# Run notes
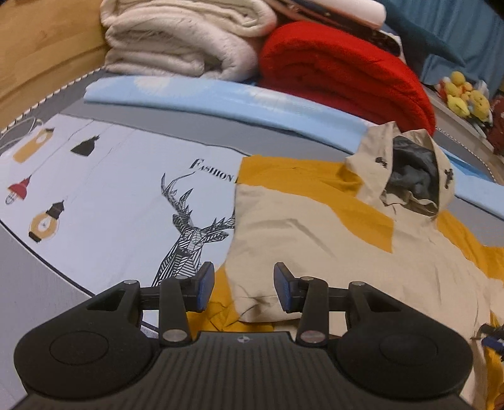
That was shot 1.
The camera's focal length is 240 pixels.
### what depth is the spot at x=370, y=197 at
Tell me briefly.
About 37.0cm.

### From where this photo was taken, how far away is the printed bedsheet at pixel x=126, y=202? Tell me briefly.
It's 32.4cm away.

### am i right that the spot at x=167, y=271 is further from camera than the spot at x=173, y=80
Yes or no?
no

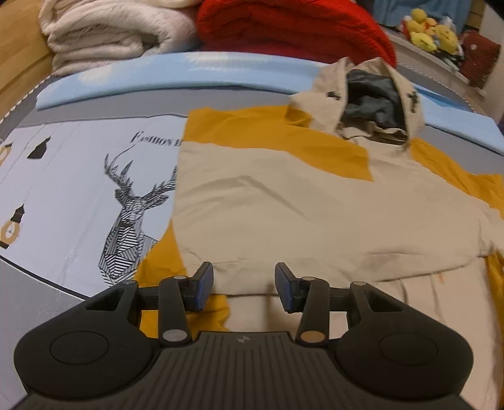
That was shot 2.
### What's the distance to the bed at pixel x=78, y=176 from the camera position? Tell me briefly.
30.5cm from the camera.

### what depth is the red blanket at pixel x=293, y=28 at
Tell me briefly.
Looks like 45.3cm.

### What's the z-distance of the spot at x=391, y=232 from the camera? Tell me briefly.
Maybe 26.3cm.

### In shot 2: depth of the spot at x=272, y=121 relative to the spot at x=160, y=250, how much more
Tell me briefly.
13.9cm.

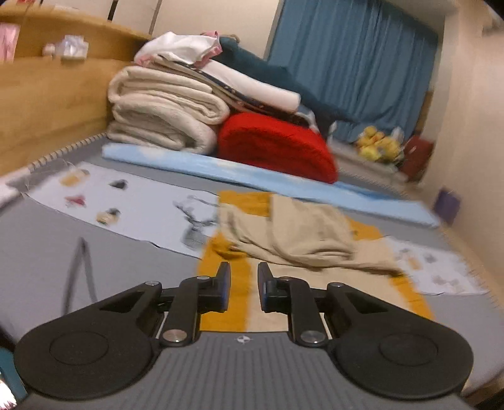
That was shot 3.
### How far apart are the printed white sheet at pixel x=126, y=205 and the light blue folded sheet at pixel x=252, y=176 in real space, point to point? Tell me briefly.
roughly 54.3cm

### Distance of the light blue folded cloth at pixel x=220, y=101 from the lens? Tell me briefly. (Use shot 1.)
That's 52.4cm.

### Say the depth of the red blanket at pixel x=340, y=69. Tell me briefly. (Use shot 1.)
49.2cm from the camera.

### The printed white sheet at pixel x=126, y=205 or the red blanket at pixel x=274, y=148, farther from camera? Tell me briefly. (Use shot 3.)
The red blanket is further away.

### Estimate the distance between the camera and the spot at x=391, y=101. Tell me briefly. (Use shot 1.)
Roughly 51.0cm.

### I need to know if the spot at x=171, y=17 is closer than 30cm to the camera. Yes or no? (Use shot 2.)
no

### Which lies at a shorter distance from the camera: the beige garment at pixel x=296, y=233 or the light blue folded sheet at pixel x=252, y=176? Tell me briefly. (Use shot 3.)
Pretty sure it's the beige garment.

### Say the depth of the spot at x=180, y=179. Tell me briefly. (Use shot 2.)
Maybe 28.9cm.

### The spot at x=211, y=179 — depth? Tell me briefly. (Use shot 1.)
The spot at x=211, y=179 sits about 38.1cm away.

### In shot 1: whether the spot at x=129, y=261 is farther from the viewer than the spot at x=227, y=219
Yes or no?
no

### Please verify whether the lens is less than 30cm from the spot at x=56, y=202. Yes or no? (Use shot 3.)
no

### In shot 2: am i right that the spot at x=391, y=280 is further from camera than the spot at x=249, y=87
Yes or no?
no

